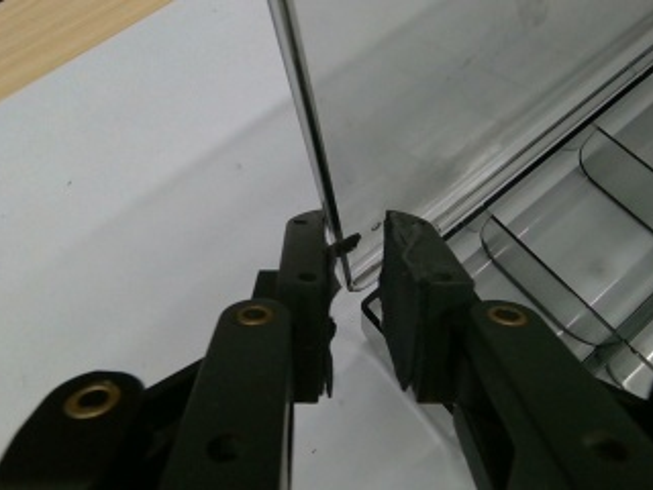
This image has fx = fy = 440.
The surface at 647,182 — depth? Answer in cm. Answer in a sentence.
The z-distance from the camera to the surface at 647,182 is 18.9 centimetres.
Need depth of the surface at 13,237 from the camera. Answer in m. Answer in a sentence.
The z-distance from the camera to the surface at 13,237 is 0.195 metres.
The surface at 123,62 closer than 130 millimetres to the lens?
no
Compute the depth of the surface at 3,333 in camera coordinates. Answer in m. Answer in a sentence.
The distance between the lens and the surface at 3,333 is 0.179 metres.
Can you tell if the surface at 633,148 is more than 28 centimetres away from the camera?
no
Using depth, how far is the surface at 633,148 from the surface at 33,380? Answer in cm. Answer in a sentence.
Taking depth into account, the surface at 633,148 and the surface at 33,380 are 27.0 centimetres apart.
